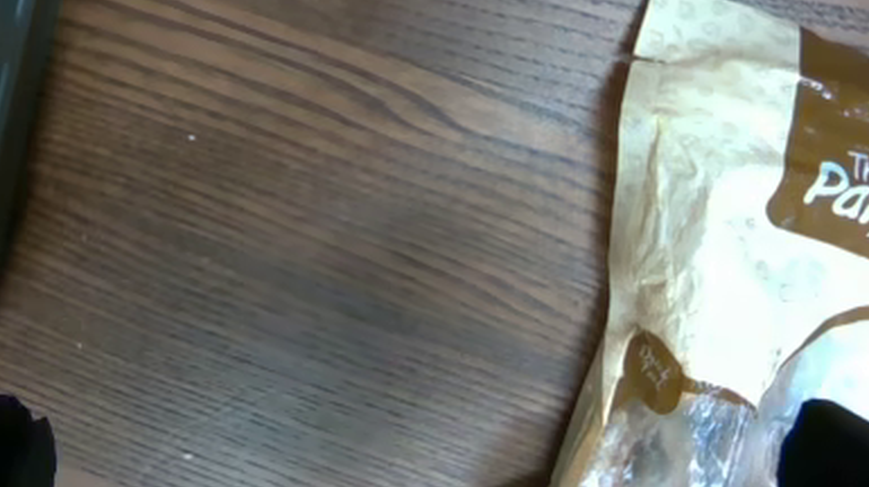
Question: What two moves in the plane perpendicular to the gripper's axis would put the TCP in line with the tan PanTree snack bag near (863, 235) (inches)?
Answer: 5.0 in right and 1.0 in down

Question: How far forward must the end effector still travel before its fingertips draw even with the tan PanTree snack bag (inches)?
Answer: around 3.9 in

